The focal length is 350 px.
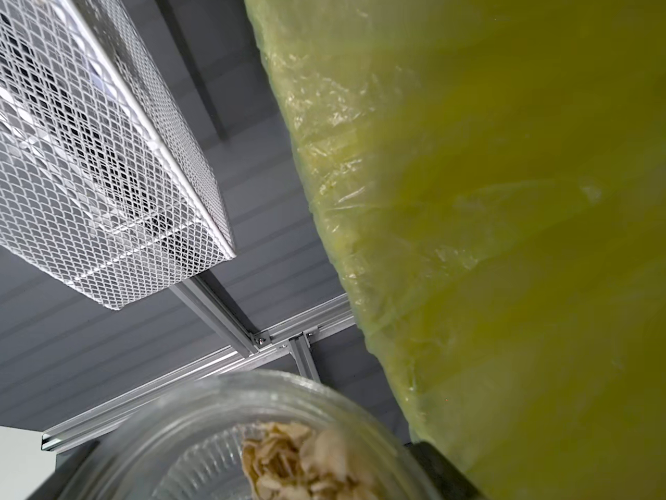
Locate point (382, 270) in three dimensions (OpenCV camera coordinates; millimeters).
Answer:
(23, 10, 184)

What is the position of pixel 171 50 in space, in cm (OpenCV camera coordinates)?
(-12.2, -14.0, 25.0)

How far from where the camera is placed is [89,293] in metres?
0.215

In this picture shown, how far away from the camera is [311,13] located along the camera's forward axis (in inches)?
5.20

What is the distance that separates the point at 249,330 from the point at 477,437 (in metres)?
0.525

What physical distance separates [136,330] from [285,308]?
0.254 metres

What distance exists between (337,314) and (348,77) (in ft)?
1.801

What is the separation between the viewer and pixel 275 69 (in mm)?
153

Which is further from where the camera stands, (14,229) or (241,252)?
(241,252)

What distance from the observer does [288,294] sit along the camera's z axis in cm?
59.1

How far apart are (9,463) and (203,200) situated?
721 mm

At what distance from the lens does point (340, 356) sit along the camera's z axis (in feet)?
2.154

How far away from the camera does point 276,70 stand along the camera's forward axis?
153mm

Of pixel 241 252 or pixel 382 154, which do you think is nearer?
pixel 382 154

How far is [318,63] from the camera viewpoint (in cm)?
14.7

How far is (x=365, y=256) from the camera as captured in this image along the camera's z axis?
0.184 metres

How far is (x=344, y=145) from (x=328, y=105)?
1.9cm

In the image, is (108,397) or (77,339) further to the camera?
(108,397)

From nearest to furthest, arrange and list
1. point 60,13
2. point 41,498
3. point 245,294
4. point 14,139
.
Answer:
1. point 41,498
2. point 60,13
3. point 14,139
4. point 245,294

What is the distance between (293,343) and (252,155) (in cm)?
40.0

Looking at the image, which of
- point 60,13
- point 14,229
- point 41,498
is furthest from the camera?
point 14,229

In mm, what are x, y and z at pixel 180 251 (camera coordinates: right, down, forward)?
(-105, 1, 225)

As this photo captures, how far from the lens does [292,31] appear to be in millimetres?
138
